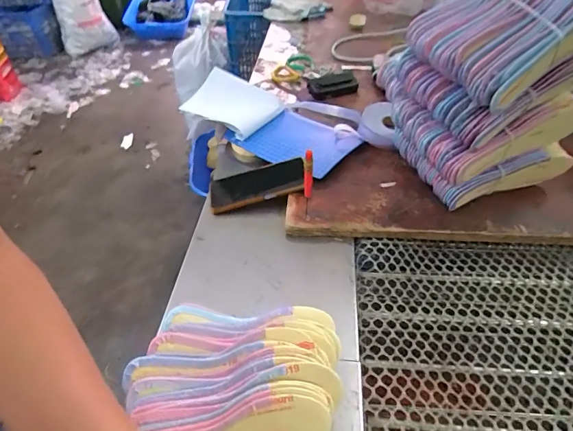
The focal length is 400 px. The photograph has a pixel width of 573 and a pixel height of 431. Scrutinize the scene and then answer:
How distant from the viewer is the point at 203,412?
0.363 metres

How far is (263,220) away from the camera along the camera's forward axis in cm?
60.6

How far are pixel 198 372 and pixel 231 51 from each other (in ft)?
5.979

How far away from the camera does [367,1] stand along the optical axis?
127.8 centimetres

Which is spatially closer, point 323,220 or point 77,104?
point 323,220

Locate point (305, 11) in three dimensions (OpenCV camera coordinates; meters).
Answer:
(0.060, -0.651, 1.261)

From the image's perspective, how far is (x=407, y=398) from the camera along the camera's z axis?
0.416 meters

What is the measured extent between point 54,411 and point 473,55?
0.519m

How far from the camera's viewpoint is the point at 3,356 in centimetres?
24.1

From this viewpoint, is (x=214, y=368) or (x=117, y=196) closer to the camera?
(x=214, y=368)

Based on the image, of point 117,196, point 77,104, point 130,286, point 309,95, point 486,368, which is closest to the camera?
point 486,368

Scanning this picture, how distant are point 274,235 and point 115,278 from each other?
1.162 m

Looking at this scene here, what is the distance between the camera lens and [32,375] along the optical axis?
0.780ft

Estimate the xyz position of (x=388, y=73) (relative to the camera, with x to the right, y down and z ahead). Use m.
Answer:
(0.201, -0.277, 0.773)

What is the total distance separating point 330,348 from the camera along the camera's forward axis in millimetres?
402

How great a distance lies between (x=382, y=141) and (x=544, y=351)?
0.394 meters

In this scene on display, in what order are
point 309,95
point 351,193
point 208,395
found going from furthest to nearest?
point 309,95
point 351,193
point 208,395

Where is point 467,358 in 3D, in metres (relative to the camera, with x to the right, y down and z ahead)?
(0.208, 0.165, 0.455)

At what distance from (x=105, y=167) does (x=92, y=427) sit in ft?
6.953

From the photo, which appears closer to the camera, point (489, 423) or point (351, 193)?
point (489, 423)

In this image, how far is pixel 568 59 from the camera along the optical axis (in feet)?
1.473

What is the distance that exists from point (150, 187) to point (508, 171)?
166.9 centimetres

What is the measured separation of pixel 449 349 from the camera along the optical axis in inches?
18.36
